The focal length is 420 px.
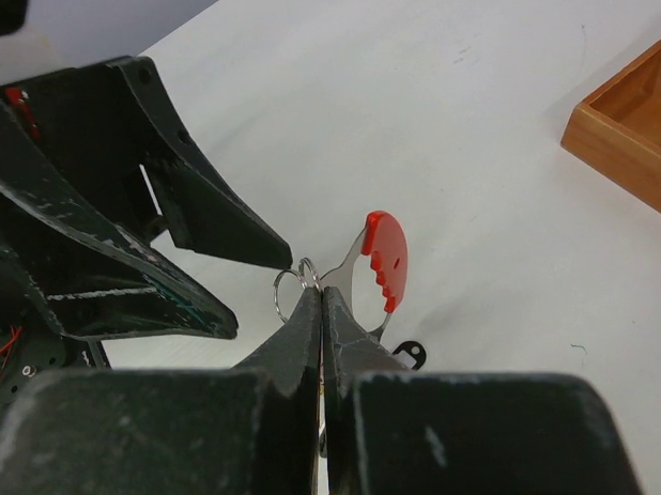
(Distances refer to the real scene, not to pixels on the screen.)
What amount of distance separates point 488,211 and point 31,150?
1.019 feet

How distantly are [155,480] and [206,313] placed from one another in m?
0.139

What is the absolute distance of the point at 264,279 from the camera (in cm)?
36.7

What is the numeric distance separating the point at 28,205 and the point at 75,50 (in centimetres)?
54.7

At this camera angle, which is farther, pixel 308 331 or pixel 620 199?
pixel 620 199

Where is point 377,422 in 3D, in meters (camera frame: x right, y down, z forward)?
(0.004, 0.014, 0.032)

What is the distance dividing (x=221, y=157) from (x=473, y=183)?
0.255 m

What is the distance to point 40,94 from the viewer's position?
0.162m

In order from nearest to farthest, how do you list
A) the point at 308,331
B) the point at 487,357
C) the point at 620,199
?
1. the point at 308,331
2. the point at 487,357
3. the point at 620,199

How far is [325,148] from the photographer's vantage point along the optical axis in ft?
1.363

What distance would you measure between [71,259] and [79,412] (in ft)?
0.550

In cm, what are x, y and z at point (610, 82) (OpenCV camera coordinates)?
(21.4, -12.6, 31.7)

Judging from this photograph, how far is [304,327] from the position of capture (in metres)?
0.101

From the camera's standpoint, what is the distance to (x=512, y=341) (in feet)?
0.981

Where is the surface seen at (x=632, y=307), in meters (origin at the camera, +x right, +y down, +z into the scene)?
(0.211, 0.042, 0.290)

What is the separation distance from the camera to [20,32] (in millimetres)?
167

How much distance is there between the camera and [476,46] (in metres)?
0.428

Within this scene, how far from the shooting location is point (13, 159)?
140 millimetres

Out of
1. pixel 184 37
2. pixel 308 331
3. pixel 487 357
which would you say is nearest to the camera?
pixel 308 331

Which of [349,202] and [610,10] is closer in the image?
[349,202]

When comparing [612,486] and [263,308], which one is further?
[263,308]

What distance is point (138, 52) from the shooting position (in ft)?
1.975

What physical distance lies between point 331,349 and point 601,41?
45.5 cm
